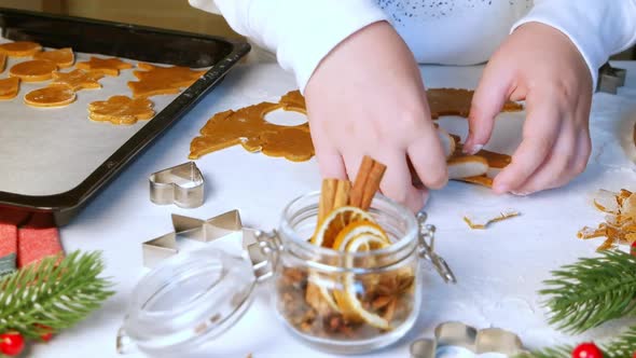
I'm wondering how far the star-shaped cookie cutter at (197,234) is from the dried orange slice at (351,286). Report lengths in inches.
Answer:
roughly 6.8 inches
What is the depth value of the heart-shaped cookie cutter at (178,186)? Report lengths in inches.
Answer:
34.5 inches, roughly.
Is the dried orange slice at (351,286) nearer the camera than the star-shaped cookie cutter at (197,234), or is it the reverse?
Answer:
Closer: the dried orange slice
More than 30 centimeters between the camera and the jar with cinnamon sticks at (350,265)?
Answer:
Yes
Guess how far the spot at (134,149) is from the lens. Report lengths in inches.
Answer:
The spot at (134,149) sits about 36.6 inches away.
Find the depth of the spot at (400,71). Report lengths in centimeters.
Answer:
Its depth is about 85.4 centimeters.
